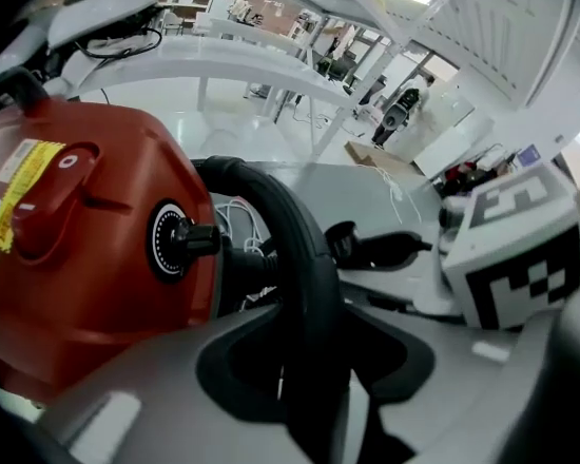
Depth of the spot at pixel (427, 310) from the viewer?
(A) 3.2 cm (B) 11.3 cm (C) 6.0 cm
C

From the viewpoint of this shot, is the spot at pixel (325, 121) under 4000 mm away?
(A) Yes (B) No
A

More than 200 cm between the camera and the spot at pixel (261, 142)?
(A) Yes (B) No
B

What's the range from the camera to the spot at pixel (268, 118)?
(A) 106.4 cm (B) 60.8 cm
A

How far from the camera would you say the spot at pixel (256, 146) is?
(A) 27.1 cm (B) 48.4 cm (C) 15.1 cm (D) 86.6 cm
D

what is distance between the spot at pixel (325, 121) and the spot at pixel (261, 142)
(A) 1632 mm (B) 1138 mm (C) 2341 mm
A

